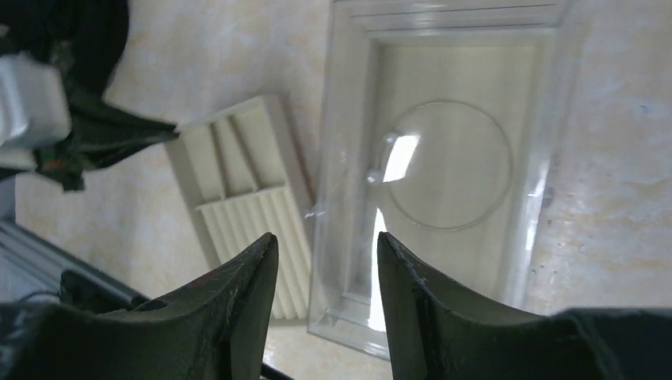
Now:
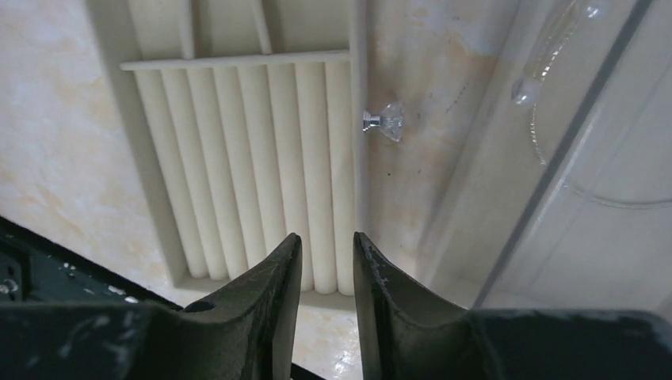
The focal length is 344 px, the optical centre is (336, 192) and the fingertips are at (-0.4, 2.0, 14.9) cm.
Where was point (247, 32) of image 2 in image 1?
[247, 182]
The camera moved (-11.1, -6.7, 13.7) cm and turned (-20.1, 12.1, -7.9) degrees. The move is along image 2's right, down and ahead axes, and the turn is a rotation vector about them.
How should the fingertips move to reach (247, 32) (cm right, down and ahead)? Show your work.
Match in image 1: (247, 182)
Lens distortion: small
With the camera's turn undone = (247, 182) rotated by (20.1, -12.1, 7.9) degrees = (163, 27)
Parallax in x = 163 - 247 = -84 px
Pixels from centre = 163 - 336 = -173 px
Depth = (focal length * move right - pixels from centre * move ahead) / parallax = (344 * (-11.1) - (-173) * 13.7) / (-84) = (-3818.4 - (-2370.1)) / (-84) = -1448.3 / (-84) = 17.2 cm
Right of the camera = (x - centre x) * depth / focal length = (247 - 336) * 17.2 / 344 = -4.5 cm
Down from the camera = (y - centre y) * depth / focal length = (32 - 192) * 17.2 / 344 = -8.0 cm
Offset = (right, down, depth) - fingertips = (-4.5, -8.0, 17.2) - (-0.4, 2.0, 14.9) = (-4.1, -10.0, 2.3) cm
Is that point where the fingertips would close? no
